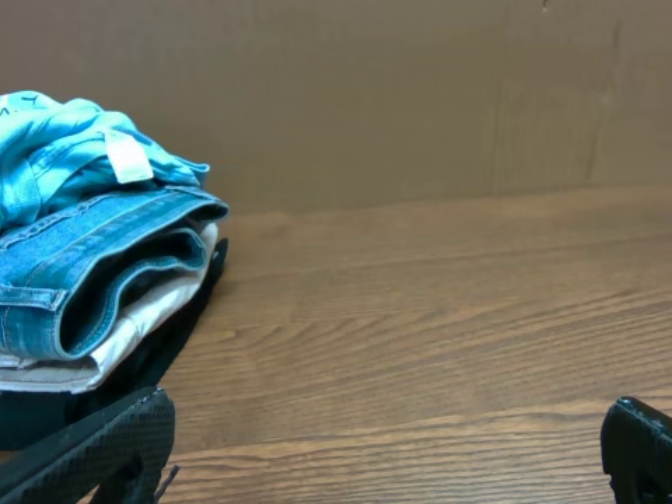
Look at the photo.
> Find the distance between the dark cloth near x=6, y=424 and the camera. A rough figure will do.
It's 28 cm away.
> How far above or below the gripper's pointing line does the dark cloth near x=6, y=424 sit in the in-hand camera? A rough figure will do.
15 cm down in the tool frame.
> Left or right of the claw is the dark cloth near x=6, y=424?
Confirmed: left.
